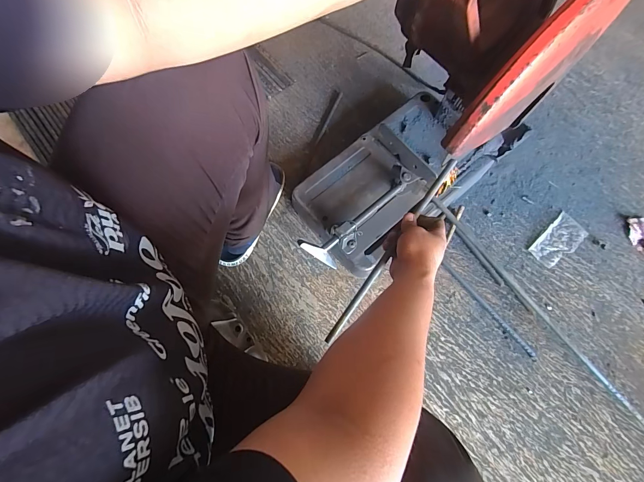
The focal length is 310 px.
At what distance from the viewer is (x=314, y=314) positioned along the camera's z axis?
697 mm

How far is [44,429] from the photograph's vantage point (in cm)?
11.1

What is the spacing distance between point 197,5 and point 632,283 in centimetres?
97.3

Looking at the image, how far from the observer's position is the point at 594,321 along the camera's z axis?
0.69m

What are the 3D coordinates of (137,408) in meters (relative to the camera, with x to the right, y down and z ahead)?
(-0.088, 0.080, 0.149)

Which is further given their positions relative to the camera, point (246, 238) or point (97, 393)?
point (246, 238)

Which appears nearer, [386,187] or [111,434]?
[111,434]

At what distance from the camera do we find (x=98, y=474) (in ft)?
0.40

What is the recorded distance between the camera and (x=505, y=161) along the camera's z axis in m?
0.79

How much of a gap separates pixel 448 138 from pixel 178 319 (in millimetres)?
349

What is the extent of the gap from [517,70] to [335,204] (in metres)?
0.43

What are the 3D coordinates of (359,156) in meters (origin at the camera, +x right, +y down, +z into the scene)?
(0.088, -0.199, 0.732)

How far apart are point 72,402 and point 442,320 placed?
688mm

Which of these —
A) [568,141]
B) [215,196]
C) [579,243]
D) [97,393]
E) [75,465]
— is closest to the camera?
[75,465]

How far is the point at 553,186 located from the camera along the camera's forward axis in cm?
78.2

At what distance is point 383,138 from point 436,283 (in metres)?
0.35

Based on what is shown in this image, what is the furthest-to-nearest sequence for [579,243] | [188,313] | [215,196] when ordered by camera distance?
[579,243], [215,196], [188,313]

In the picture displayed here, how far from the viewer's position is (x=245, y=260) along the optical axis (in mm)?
728

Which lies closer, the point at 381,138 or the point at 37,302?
the point at 37,302

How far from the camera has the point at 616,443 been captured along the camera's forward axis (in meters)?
0.62

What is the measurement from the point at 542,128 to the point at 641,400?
0.66 m

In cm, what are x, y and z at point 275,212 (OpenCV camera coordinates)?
(-11.3, -7.0, 76.7)

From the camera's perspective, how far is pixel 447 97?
0.71 m
